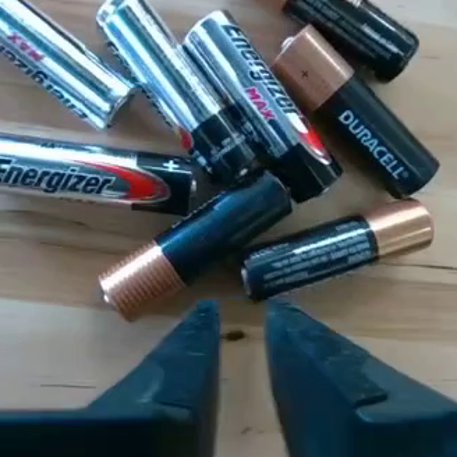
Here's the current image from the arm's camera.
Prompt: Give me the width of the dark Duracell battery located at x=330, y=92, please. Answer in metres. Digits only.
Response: 0.013

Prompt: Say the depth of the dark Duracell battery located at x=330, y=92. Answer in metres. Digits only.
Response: 0.110

